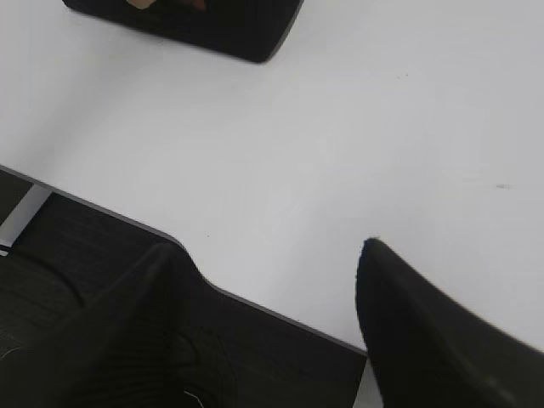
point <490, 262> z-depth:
0.34 metres.
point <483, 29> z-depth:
0.47 metres.
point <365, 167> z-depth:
0.39 metres.
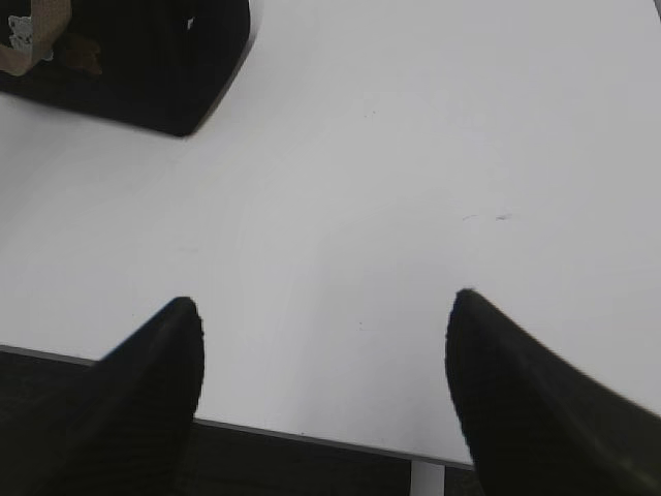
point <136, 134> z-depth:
0.43 metres.
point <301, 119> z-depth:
0.45 metres.
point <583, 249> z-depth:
0.38 metres.
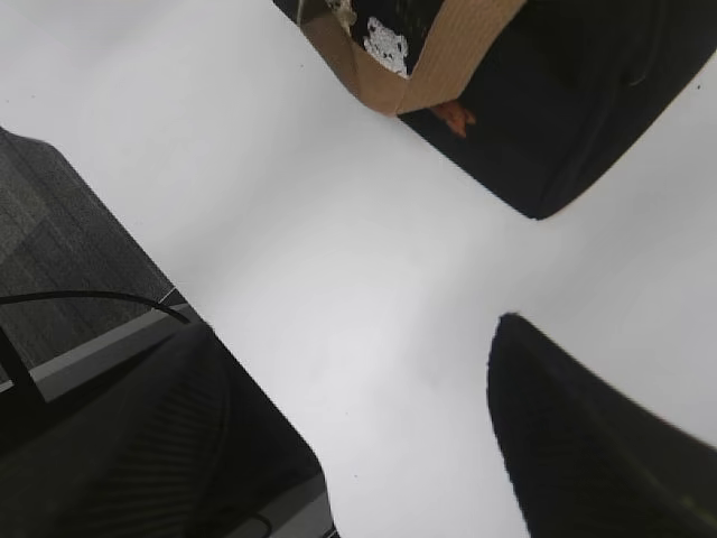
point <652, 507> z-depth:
0.06 metres.
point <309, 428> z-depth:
0.37 metres.
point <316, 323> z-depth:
0.37 metres.
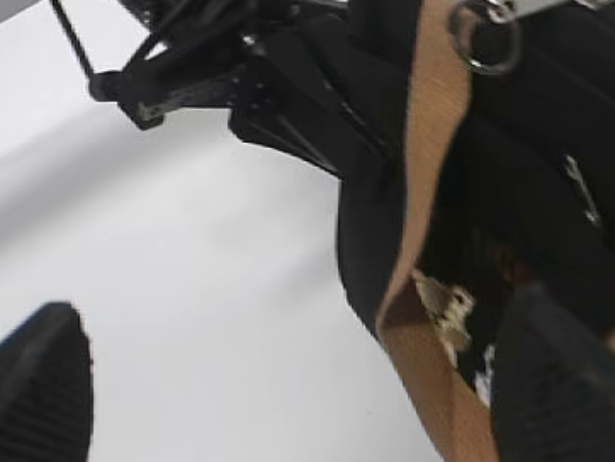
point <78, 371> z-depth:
0.11 metres.
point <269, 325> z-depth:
0.43 metres.
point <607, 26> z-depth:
0.22 metres.
